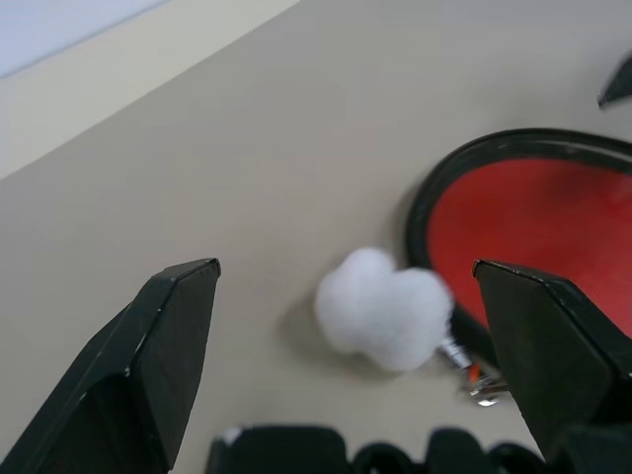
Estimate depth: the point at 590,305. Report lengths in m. Approximately 0.071 m
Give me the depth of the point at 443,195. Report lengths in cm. Approximately 27.1 cm
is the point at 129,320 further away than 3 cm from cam Yep
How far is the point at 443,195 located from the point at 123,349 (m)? Approximately 0.246 m
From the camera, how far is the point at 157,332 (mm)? Approximately 65 mm
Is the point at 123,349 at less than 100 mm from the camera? Yep
